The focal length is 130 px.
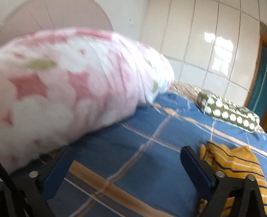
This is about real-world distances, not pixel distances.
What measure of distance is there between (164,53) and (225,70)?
1.093 metres

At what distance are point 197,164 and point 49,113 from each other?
0.167 meters

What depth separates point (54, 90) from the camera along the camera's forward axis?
5.65 inches

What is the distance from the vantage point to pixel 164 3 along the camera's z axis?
1690mm

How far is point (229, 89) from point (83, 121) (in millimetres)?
2321

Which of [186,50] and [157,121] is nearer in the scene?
[157,121]

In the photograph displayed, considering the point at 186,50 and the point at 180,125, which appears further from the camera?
the point at 186,50

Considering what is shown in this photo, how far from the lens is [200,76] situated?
188.6 cm

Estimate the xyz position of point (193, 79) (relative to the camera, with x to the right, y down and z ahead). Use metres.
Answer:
(1.019, -0.488, 1.952)

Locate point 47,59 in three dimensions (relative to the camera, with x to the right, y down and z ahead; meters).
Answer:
(-0.123, -0.071, 0.145)

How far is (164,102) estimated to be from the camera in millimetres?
554

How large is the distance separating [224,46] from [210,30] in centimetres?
36.0

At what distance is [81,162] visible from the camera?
198 millimetres

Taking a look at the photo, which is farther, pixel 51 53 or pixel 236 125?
pixel 236 125

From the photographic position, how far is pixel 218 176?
61 millimetres

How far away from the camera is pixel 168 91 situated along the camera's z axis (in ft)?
2.494

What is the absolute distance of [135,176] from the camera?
0.202m
